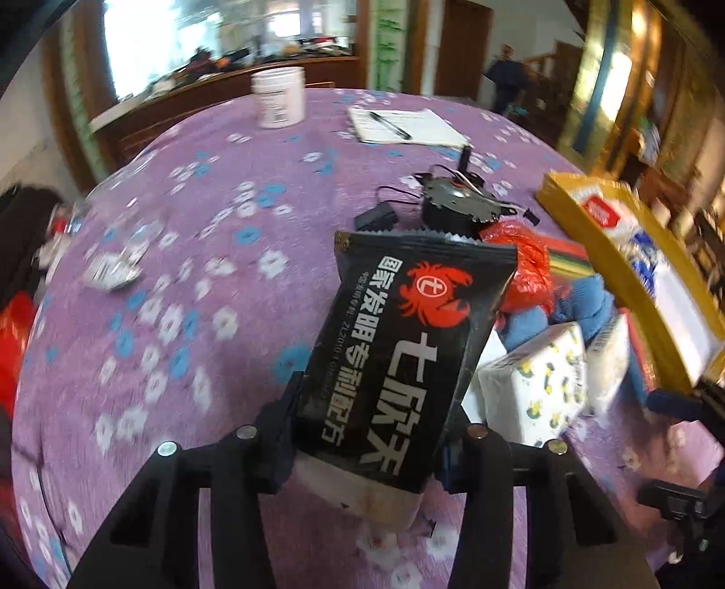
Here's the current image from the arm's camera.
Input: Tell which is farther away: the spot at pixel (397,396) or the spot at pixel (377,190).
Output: Farther: the spot at pixel (377,190)
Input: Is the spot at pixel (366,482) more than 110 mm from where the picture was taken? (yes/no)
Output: No.
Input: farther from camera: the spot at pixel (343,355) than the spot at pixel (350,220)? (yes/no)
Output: No.
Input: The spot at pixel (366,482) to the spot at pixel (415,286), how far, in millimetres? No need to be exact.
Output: About 65 mm.
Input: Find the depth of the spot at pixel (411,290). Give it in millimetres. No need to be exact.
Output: Its depth is about 90 mm.
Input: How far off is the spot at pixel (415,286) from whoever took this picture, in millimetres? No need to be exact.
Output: I'd estimate 90 mm.
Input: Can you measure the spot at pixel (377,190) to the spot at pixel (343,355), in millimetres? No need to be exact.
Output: Somewhere around 219 mm.
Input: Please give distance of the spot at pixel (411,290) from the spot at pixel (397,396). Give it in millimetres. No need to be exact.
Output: Just about 34 mm.
